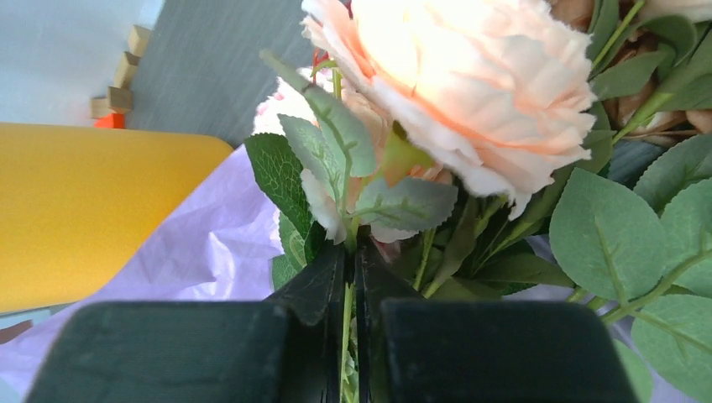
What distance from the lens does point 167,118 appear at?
391 millimetres

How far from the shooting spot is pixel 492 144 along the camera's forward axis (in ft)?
0.304

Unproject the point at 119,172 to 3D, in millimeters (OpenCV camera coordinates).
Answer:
(-144, -18, 217)

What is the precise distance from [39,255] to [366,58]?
202 mm

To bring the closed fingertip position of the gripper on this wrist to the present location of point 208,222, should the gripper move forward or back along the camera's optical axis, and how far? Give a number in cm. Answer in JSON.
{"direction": "forward", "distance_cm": 9.1}

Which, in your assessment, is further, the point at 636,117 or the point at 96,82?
the point at 96,82

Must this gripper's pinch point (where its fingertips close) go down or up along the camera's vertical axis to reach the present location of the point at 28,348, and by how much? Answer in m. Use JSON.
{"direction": "down", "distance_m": 0.088}

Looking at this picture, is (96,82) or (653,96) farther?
(96,82)

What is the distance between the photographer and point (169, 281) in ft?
0.810

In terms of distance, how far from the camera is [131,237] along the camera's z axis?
0.217 meters

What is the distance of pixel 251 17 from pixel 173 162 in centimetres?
14.1

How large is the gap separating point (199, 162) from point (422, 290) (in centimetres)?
18.4

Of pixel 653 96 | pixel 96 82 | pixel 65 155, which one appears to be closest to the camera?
pixel 653 96

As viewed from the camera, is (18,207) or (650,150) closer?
(650,150)

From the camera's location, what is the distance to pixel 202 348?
0.105ft

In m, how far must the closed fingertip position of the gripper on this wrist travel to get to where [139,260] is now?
0.154

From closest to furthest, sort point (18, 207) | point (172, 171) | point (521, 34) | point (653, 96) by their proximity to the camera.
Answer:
point (521, 34) → point (653, 96) → point (18, 207) → point (172, 171)

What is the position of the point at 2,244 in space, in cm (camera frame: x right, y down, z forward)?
(-17.4, 2.1, 17.6)

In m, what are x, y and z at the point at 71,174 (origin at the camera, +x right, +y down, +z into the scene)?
(-0.159, -0.016, 0.199)

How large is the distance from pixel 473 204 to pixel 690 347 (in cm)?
7.8

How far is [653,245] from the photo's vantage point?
11.2cm

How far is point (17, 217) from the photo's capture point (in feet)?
0.587

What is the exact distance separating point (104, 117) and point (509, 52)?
1.744 ft

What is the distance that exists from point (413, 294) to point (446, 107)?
0.153ft

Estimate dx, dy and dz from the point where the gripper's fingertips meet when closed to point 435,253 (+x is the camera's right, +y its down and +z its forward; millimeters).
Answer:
(36, 5, 6)

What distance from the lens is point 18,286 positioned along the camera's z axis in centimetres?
18.7

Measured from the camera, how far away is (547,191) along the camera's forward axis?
4.99 inches
